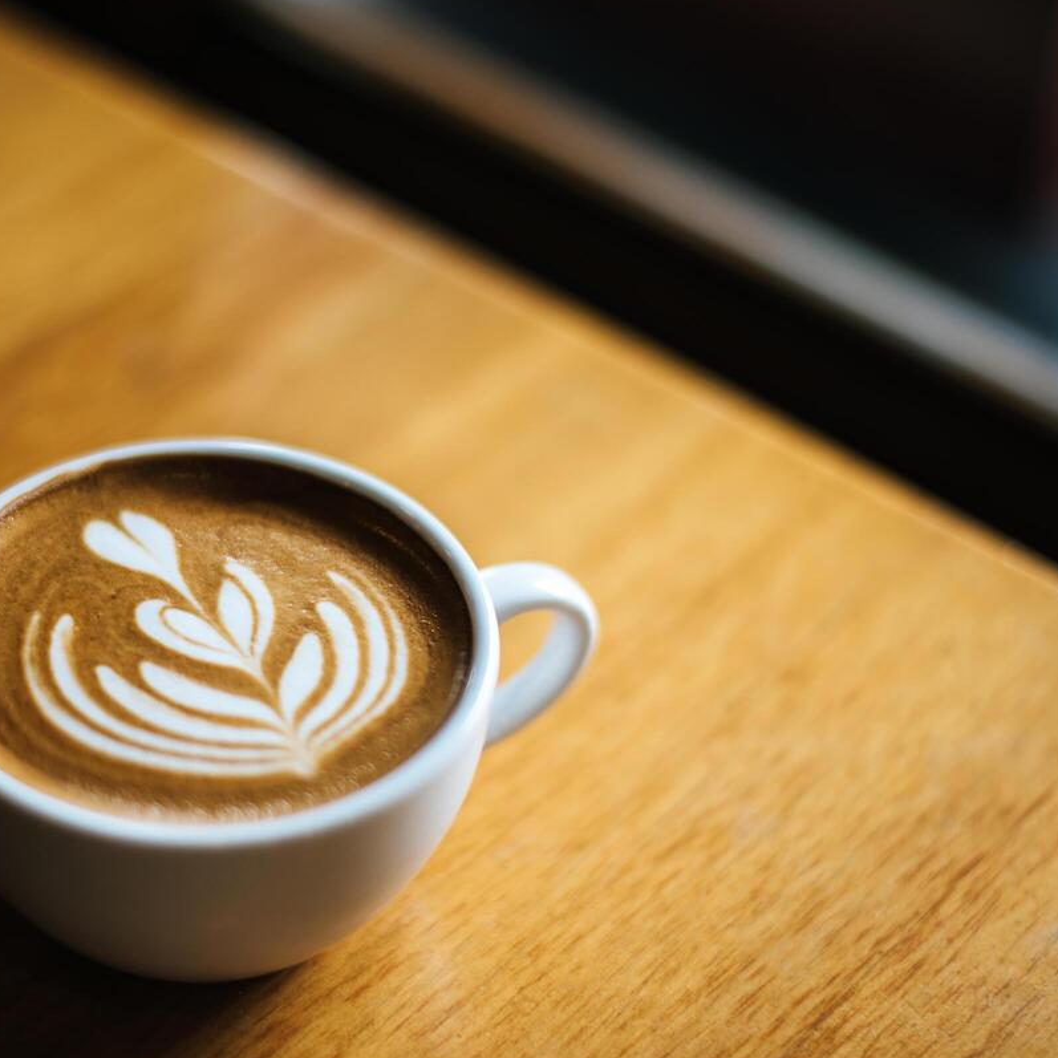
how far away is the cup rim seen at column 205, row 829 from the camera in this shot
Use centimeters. About 45.3 cm from the camera.
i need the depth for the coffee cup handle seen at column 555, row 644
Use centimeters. It's 50.5 cm away.
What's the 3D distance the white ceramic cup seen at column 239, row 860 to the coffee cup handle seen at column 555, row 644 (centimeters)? approx 8.1 cm
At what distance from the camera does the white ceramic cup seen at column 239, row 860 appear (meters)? Its depth is about 0.452 m.
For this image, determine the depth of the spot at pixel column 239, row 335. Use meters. 0.640 m.
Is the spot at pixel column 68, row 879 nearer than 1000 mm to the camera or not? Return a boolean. true
